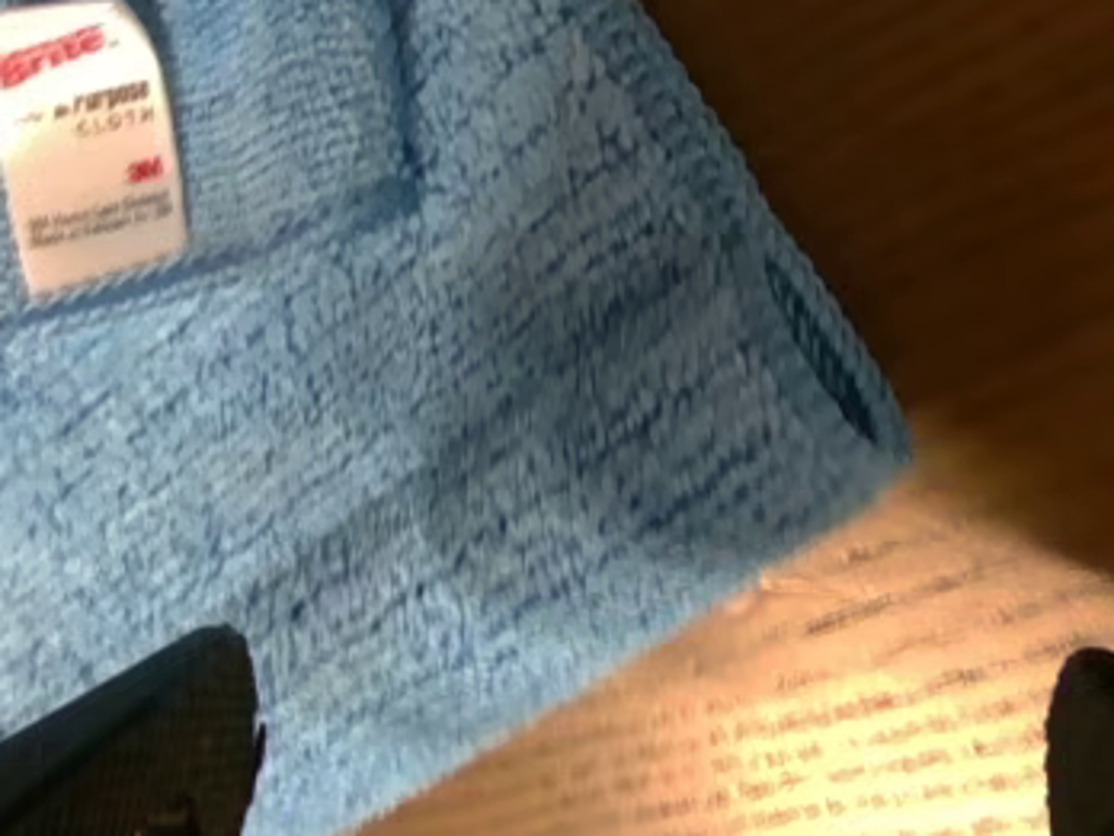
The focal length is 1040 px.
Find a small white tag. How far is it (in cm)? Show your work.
Position in the image: (52, 65)
Edges: (15, 10), (96, 280)
Apparent size = √((96 − 15)² + (280 − 10)²) = 282 px
Real size ≈ 3.0 cm
Distance = focal length × real size ÷ apparent size = 1040 × 3.0 ÷ 282 = 11.1 cm
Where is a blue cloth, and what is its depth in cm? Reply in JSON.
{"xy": [436, 434], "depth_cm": 12.0}
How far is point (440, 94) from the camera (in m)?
0.11
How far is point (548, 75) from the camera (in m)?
0.11
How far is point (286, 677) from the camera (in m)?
0.13
